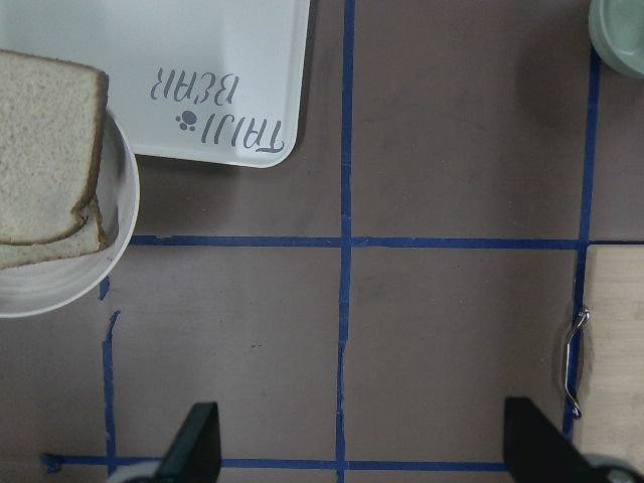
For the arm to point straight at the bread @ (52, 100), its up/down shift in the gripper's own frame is 13.7 centimetres up.
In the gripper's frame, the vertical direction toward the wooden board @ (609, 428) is down.
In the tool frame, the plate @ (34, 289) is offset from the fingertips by 23.3 centimetres left, 0.4 centimetres up and 19.4 centimetres forward.
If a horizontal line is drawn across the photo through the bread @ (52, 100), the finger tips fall below it.
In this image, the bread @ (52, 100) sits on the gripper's left.
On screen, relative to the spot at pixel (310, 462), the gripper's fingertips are higher.
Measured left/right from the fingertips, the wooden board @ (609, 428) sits 28.0 centimetres right.
